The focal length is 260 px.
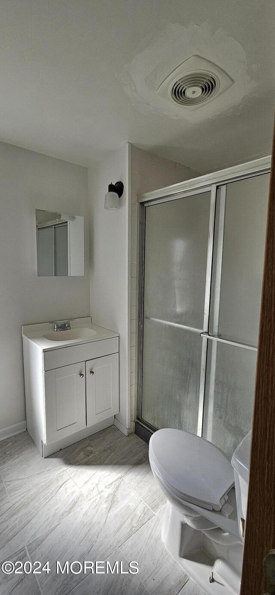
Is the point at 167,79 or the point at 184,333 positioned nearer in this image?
the point at 167,79

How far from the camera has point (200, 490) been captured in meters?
1.13

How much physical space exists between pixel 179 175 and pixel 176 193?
2.32 ft

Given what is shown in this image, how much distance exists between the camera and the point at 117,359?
2.17 m

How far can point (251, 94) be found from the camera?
4.36 ft

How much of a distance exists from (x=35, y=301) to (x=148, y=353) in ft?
3.38

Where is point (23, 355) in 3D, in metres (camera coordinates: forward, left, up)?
(2.14, 0.94, -0.48)

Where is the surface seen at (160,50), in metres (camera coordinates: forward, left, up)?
(1.06, -0.09, 1.00)

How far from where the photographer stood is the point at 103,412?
2123 mm

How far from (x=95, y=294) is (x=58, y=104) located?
1.44 m

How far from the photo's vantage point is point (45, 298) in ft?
7.35

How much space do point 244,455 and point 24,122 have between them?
6.80 feet

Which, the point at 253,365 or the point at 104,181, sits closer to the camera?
the point at 253,365

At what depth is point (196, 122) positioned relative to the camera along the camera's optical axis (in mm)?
1586

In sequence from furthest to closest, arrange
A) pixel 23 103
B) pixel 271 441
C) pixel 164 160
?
pixel 164 160 → pixel 23 103 → pixel 271 441

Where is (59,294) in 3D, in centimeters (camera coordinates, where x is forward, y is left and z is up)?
(232, 69, 3)

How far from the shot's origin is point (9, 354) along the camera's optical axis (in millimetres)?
2078

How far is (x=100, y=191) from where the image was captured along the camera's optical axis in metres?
2.23

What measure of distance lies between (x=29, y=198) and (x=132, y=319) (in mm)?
1260

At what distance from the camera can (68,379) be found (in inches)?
74.4

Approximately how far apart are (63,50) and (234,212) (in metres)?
1.05

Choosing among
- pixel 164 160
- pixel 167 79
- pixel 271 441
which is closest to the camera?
pixel 271 441

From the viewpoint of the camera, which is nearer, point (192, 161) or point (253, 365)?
point (253, 365)
